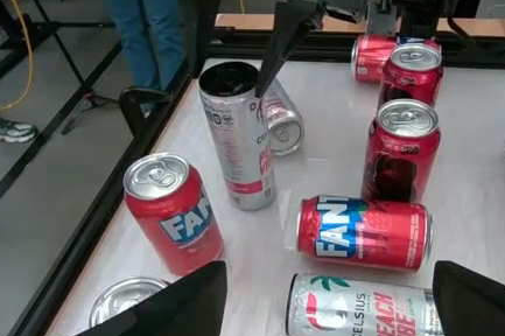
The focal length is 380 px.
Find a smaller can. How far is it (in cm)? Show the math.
Position in the image: (355, 231)
Edges: (298, 225), (431, 239)
Span in the image = sqrt((431 - 298)^2 + (239 - 225)^2) = 134 px
Physical span ≈ 12.0 cm
Depth = focal length * physical span / span in the image = 380 * 12.0 / 134 = 34.0 cm
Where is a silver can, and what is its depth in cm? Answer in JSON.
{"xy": [228, 79], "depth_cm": 33.2}
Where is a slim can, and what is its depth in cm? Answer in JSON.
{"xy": [348, 313], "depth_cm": 29.9}
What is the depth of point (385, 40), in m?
0.544
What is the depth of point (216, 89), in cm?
32.6
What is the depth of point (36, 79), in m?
2.246
